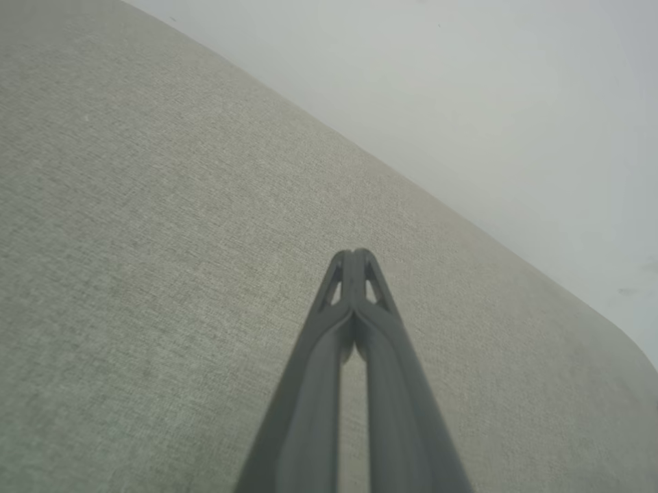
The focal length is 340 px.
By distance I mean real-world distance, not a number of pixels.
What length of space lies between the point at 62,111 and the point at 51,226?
9.9 centimetres

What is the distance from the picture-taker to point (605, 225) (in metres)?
0.637

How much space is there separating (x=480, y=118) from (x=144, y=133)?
1.760 feet

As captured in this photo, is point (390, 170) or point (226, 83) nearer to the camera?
point (226, 83)

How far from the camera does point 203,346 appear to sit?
18.3 cm

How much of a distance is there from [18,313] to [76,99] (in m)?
0.164

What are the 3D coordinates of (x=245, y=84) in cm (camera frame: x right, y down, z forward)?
(-9.7, -19.1, 39.9)

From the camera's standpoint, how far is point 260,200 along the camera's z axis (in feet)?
0.875

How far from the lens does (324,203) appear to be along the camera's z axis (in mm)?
310

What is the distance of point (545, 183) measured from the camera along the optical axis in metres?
0.614

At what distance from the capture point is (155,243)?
20.4 centimetres

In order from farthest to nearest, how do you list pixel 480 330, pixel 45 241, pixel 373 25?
pixel 373 25 > pixel 480 330 > pixel 45 241

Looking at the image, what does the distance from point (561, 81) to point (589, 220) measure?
0.305m

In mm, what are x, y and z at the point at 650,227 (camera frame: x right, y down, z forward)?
(677, -38, 616)

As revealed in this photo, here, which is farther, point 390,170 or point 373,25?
point 373,25

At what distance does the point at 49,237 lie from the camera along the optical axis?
0.179m

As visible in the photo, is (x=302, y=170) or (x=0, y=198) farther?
(x=302, y=170)

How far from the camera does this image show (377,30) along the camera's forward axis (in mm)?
531

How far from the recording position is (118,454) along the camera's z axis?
5.72 inches

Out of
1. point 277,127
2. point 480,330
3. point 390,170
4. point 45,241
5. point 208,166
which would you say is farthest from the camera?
point 390,170

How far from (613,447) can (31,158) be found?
52.2 centimetres

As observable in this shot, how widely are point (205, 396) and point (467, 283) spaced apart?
0.269 m

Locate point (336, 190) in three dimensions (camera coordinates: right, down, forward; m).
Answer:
(0.008, -0.057, 0.334)
